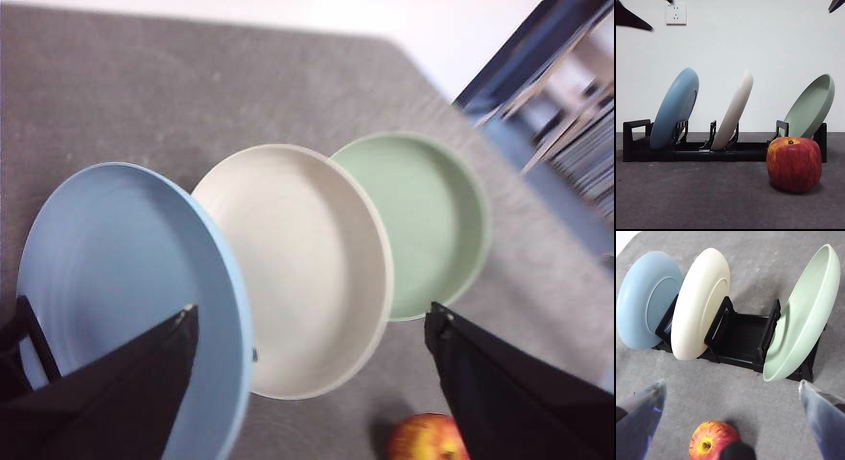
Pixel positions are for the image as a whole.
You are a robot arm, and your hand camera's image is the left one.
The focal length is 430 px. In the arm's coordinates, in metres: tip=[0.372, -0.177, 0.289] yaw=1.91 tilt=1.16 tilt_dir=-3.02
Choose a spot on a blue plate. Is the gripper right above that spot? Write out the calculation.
Blue plate: pixel (116, 278)
Going straight down, the gripper lands at: (205, 437)
Gap right in the picture ≈ -0.065 m
Gap up in the picture ≈ 0.107 m
Picture right, in the arm's axes = (cos(yaw), sin(yaw)) = (cos(1.91), sin(1.91)) = (-0.333, 0.943)
Picture up, in the arm's axes = (-sin(yaw), cos(yaw)) = (-0.943, -0.333)
Move = gap right * picture right + gap up * picture up = -0.065 * (-0.333, 0.943) + 0.107 * (-0.943, -0.333) = (-0.079, -0.097) m
Goal = tip + move = (0.372, -0.177) + (-0.079, -0.097) = (0.293, -0.274) m
Distance to move = sqrt((-0.079)^2 + (-0.097)^2) = 0.125 m
Lined up (within 0.02 m)? 0.125 >= 0.02, so no
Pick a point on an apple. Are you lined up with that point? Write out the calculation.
Apple: pixel (426, 440)
Going straight down, the gripper lands at: (205, 437)
Gap right in the picture ≈ 0.204 m
Gap up in the picture ≈ 0.048 m
Picture right, in the arm's axes = (cos(yaw), sin(yaw)) = (cos(1.91), sin(1.91)) = (-0.333, 0.943)
Picture up, in the arm's axes = (-sin(yaw), cos(yaw)) = (-0.943, -0.333)
Move = gap right * picture right + gap up * picture up = 0.204 * (-0.333, 0.943) + 0.048 * (-0.943, -0.333) = (-0.113, 0.176) m
Goal = tip + move = (0.372, -0.177) + (-0.113, 0.176) = (0.259, -0.001) m
Distance to move = sqrt((-0.113)^2 + 0.176^2) = 0.209 m
Lined up (within 0.02 m)? 0.209 >= 0.02, so no
